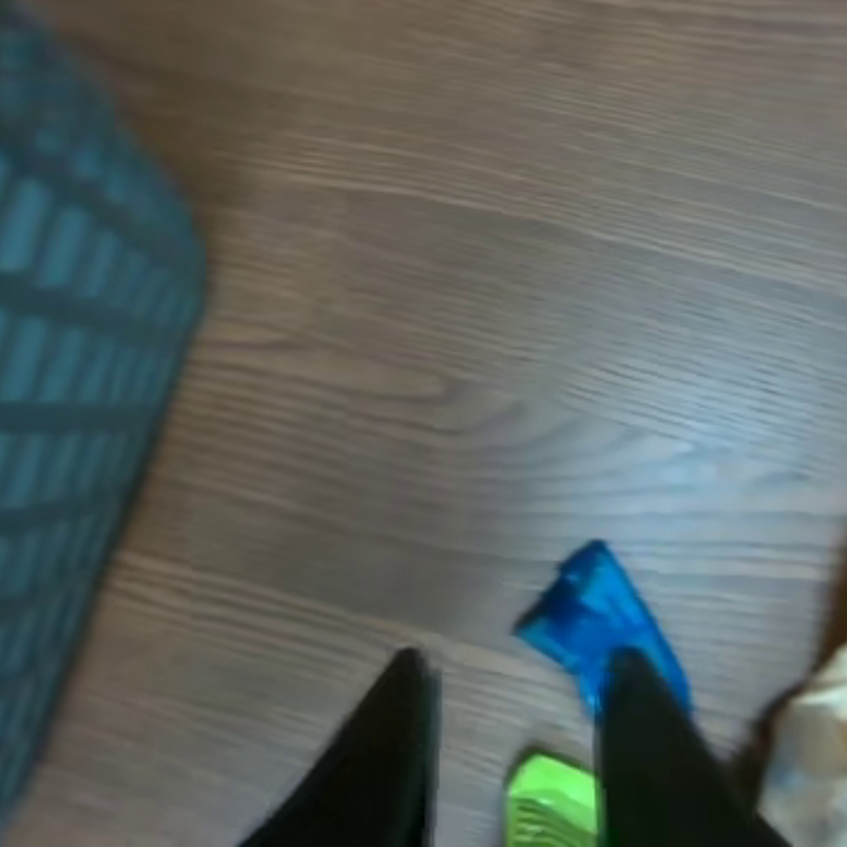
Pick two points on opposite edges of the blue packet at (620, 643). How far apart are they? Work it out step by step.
Actual span ≈ 4.8 cm
Opposite edges: (578, 684), (652, 614)
Span in the image = √((652 - 578)² + (684 - 614)²) = 102 px
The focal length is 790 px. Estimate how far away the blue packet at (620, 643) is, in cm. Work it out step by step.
Depth = focal length · actual span / span in the image = 790 · 4.8 / 102 = 37.2 cm
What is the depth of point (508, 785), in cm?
38.8
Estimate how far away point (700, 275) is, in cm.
40.2
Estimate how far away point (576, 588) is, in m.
0.370
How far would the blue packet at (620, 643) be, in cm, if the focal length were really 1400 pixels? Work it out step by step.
Depth = focal length · actual span / span in the image = 1400 · 4.8 / 102 = 65.9 cm
